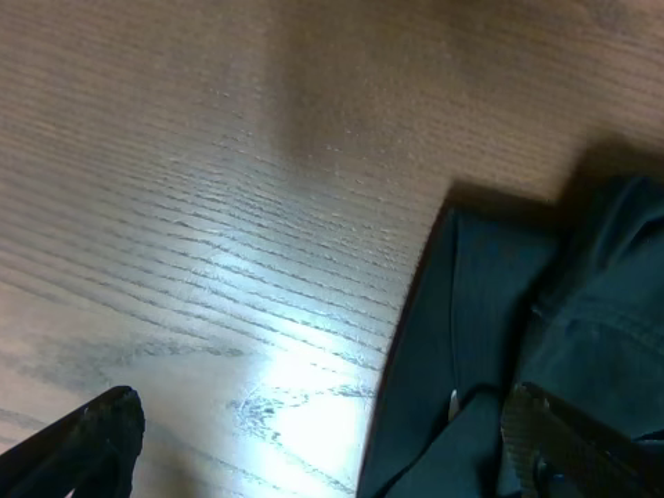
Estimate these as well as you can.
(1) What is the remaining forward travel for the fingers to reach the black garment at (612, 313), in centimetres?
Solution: Approx. 8.3 centimetres.
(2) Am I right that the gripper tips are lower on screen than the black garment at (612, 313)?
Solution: Yes.
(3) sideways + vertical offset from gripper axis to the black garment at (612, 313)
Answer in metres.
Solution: Right: 0.119 metres, down: 0.032 metres.
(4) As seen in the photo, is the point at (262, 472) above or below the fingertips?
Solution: Below.
